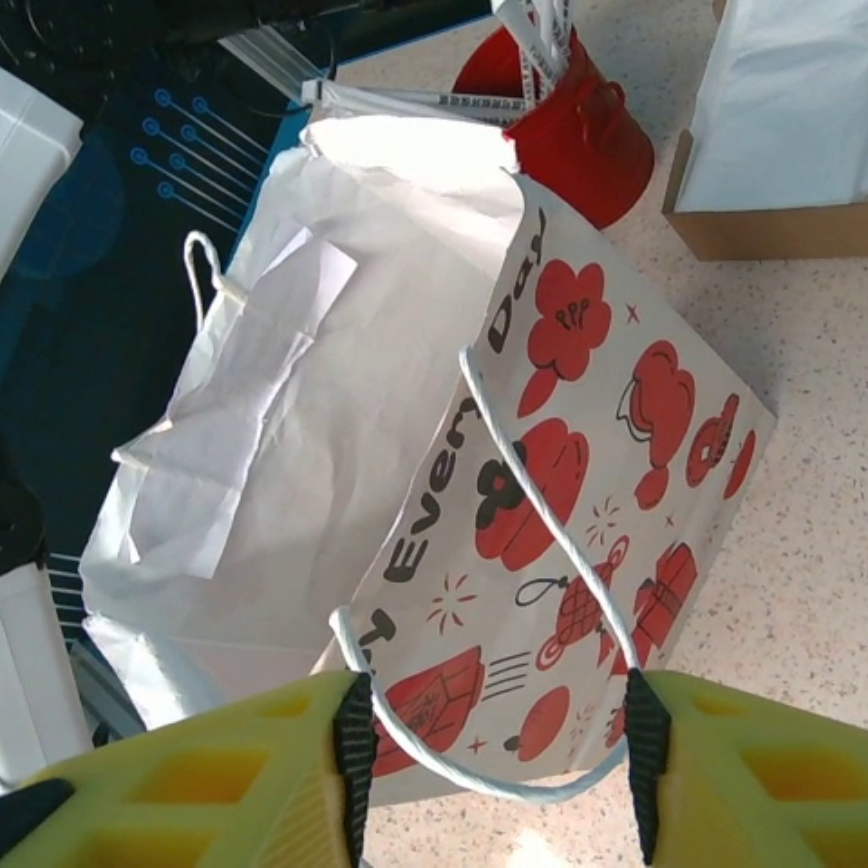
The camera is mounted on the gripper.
Prompt: After going 30 in forward, am I still short of the red holder seen at (583, 145)? Answer yes or no.
Response: No

Prompt: What lateral offset separates the red holder seen at (583, 145) from the gripper's fingertips?
Response: Right by 2.2 in

